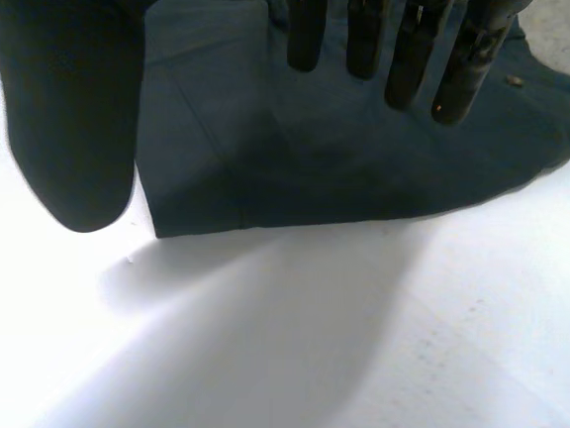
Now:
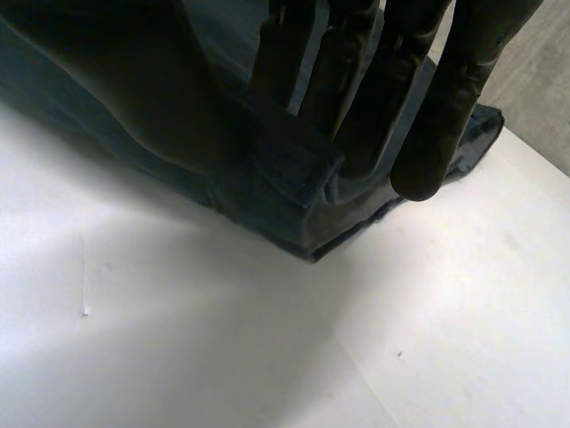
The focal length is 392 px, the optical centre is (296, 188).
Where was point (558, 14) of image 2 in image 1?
out of view
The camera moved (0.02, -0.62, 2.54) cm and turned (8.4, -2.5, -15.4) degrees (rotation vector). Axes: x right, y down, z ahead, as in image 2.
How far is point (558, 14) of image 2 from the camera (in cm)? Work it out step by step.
In image 1: out of view, so can't triangulate
Depth by eye ≈ 53.6 cm
